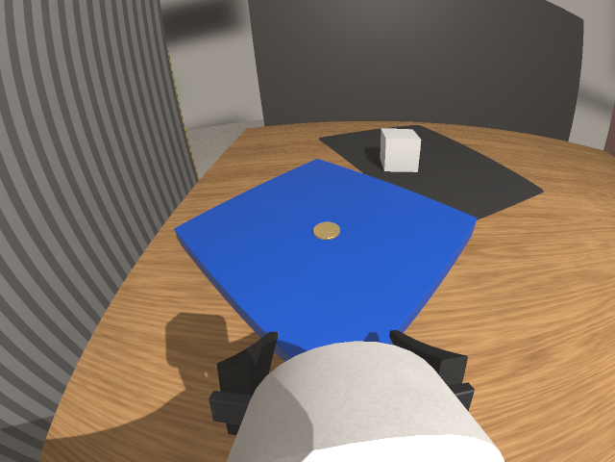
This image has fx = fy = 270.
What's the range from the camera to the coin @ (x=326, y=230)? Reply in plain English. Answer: The estimated depth of the coin @ (x=326, y=230) from the camera is 238 millimeters.
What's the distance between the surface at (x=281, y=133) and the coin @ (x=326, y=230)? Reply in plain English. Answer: The real-world distance between the surface at (x=281, y=133) and the coin @ (x=326, y=230) is approximately 414 millimeters.
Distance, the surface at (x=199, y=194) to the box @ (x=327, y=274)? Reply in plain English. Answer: A straight line from the surface at (x=199, y=194) to the box @ (x=327, y=274) would be 262 millimeters long.
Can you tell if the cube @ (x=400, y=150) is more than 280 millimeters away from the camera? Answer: Yes
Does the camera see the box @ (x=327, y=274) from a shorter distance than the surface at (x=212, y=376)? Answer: No
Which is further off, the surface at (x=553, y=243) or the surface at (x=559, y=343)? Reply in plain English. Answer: Seen from the camera, of the surface at (x=553, y=243) and the surface at (x=559, y=343) the further one is the surface at (x=553, y=243).
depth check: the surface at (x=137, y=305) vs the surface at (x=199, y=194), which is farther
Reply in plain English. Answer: From the camera's viewpoint, the farther of the surface at (x=137, y=305) and the surface at (x=199, y=194) is the surface at (x=199, y=194).
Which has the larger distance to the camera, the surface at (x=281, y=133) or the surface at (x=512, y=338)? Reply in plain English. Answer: Of the surface at (x=281, y=133) and the surface at (x=512, y=338), the more distant from the viewpoint is the surface at (x=281, y=133).
